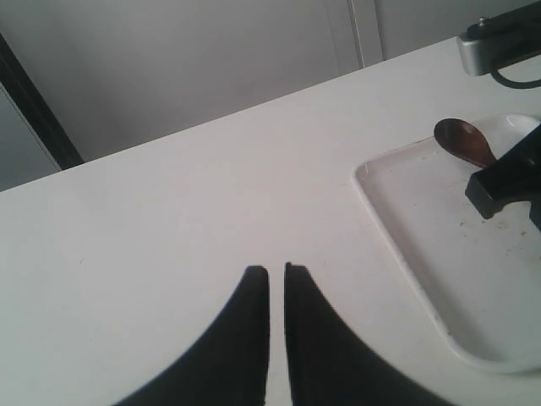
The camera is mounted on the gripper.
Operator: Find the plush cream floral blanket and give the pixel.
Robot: Can't see any plush cream floral blanket.
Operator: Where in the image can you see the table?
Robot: (170, 220)
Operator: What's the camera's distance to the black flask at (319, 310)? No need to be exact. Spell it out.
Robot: No black flask visible.
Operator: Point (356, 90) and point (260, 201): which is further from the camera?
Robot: Point (356, 90).
